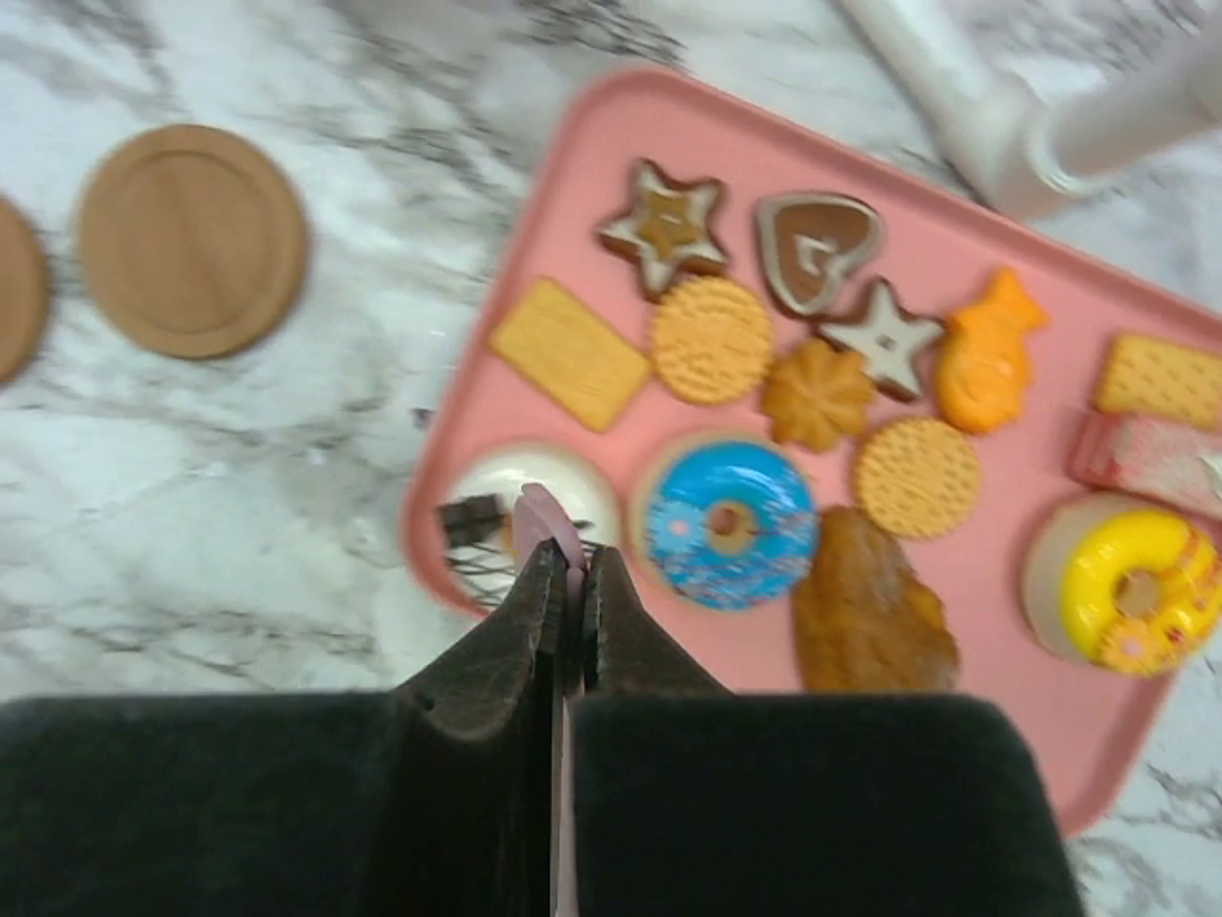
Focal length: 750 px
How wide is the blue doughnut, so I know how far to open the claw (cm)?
about 6.2 cm
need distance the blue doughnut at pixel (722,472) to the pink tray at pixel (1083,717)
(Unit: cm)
about 18.7 cm
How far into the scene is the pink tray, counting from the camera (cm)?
about 30.4 cm
